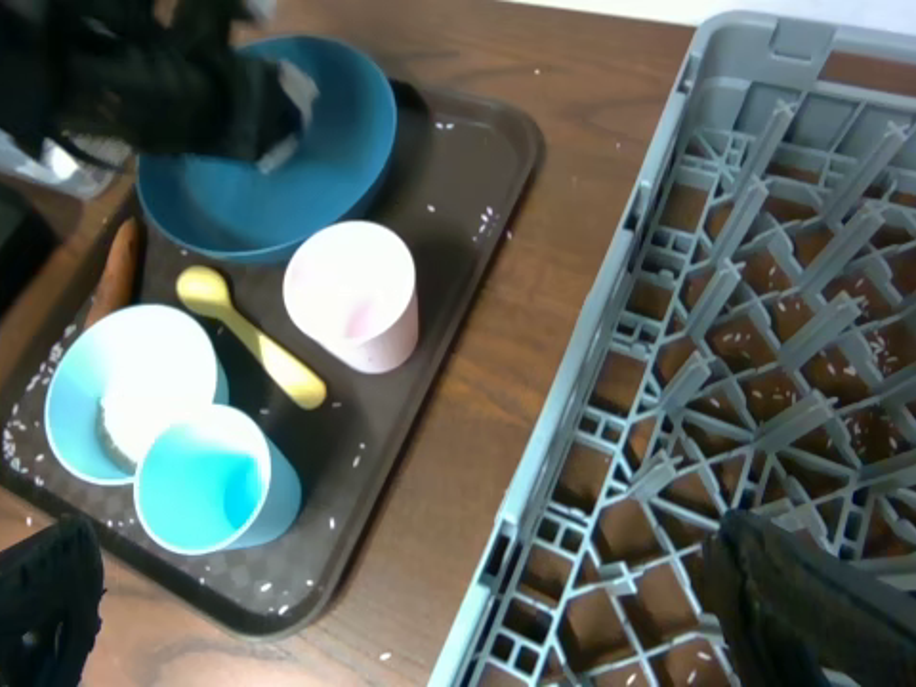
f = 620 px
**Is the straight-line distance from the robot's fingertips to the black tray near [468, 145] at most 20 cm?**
Nope

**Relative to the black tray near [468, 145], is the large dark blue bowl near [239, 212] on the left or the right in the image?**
Left

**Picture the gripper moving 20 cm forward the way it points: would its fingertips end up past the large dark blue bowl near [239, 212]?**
Nope

